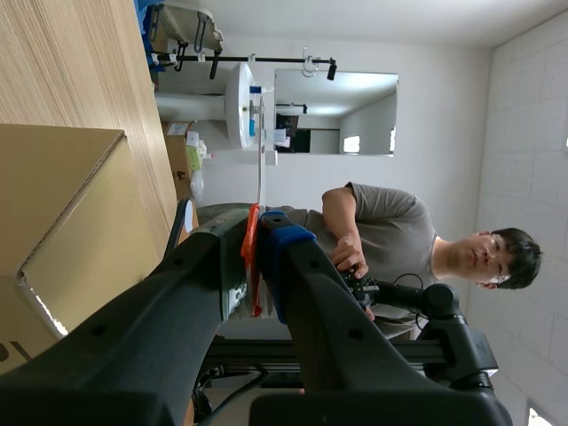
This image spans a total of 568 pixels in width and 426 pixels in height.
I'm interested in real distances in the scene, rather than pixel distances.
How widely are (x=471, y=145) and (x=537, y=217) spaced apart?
2.275 ft

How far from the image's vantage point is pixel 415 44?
2.292m

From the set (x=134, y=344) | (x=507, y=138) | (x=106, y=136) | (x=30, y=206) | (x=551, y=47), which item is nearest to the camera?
(x=134, y=344)

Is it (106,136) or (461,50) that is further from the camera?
(461,50)

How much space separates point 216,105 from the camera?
221.6cm

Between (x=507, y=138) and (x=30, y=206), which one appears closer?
(x=30, y=206)

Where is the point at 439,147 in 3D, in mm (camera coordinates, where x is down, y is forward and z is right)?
(-443, 2411, 1046)

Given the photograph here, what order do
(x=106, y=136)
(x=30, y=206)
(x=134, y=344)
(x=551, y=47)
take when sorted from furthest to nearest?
(x=551, y=47)
(x=106, y=136)
(x=30, y=206)
(x=134, y=344)

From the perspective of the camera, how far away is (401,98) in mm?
2357

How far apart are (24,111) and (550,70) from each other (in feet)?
7.776

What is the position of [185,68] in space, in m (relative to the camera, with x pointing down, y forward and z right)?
(-0.922, 2.232, -0.678)

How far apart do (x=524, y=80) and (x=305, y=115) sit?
137.9 centimetres

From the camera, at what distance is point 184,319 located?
7.9cm

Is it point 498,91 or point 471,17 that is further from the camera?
point 498,91

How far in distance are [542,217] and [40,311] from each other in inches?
92.11

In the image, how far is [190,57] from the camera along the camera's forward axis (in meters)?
1.680

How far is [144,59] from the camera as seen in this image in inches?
18.51

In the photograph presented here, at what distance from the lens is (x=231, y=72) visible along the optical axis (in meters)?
2.241

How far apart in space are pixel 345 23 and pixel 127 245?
2210mm

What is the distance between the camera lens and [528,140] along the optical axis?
2010mm

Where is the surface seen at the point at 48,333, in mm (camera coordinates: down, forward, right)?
(44, 124, -88)

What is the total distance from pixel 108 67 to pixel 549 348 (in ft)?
7.900

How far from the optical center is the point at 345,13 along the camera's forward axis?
6.281 feet
